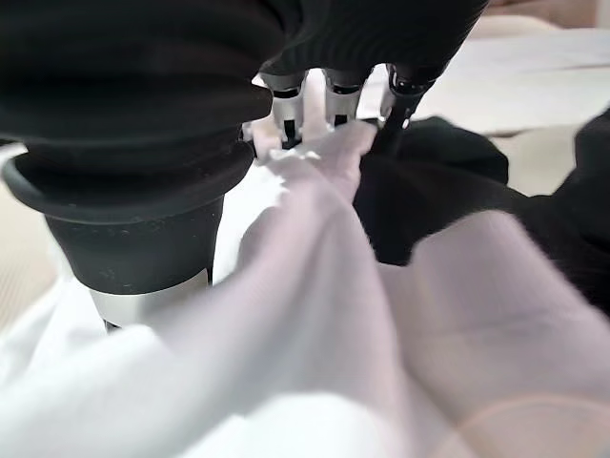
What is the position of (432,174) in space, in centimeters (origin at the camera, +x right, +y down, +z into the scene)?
(6.6, -3.3, 14.1)

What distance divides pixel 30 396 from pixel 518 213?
18.4cm

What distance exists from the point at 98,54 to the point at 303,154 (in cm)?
9.3

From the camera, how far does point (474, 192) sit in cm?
13.5

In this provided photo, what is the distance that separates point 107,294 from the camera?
72 millimetres

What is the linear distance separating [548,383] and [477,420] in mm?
20

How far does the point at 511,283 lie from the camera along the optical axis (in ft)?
0.295

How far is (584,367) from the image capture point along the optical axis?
0.073 metres

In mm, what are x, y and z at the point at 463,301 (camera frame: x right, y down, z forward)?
(53, 18, 94)

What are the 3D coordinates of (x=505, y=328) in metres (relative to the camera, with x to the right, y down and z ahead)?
(0.062, 0.025, 0.088)

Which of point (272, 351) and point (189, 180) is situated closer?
point (189, 180)

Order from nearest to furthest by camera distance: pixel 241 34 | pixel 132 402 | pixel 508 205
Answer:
pixel 241 34, pixel 132 402, pixel 508 205

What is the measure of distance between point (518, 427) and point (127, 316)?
0.105 meters

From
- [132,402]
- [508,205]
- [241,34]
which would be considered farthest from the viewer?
[508,205]

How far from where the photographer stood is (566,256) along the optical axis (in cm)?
11.6

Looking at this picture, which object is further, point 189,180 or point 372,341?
point 372,341

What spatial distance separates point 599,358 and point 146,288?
0.107 m

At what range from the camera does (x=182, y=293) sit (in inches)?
3.15

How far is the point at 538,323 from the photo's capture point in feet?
0.279

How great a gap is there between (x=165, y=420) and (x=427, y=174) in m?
0.139

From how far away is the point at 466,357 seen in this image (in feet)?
0.288

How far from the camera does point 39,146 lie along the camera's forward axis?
0.051 m
